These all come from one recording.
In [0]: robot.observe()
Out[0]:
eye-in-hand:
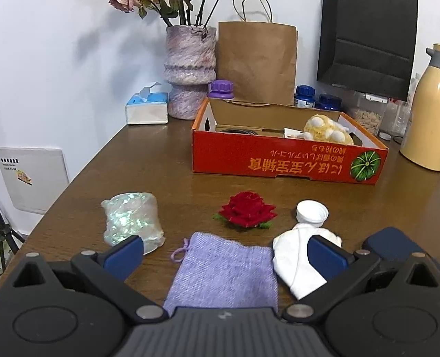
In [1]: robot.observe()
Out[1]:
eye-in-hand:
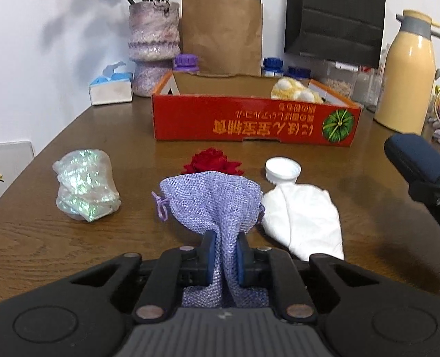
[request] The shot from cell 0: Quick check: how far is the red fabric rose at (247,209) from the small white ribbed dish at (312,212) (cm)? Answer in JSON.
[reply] {"estimate_cm": 8.7}
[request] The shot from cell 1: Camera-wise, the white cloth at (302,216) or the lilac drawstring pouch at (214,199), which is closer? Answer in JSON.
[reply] {"estimate": "lilac drawstring pouch"}
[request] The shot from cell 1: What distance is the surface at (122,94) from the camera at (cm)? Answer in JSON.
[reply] {"estimate_cm": 54.4}
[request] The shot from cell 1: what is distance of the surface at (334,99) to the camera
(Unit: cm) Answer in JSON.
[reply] {"estimate_cm": 44.1}
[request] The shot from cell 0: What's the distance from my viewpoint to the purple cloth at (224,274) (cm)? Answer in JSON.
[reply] {"estimate_cm": 22.6}
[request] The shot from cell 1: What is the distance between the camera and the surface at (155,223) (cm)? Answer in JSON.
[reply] {"estimate_cm": 22.3}
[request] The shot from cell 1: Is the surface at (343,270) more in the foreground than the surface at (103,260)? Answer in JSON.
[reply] {"estimate": true}
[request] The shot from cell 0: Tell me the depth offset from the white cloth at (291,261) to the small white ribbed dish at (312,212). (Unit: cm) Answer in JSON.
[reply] {"estimate_cm": 7.4}
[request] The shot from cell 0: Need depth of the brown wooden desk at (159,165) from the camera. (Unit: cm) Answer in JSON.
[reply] {"estimate_cm": 42.2}
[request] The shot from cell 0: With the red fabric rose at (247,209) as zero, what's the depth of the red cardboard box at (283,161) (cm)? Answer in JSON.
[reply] {"estimate_cm": 10.4}
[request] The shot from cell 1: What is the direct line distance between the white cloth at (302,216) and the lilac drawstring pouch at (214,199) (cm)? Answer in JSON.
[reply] {"estimate_cm": 8.7}
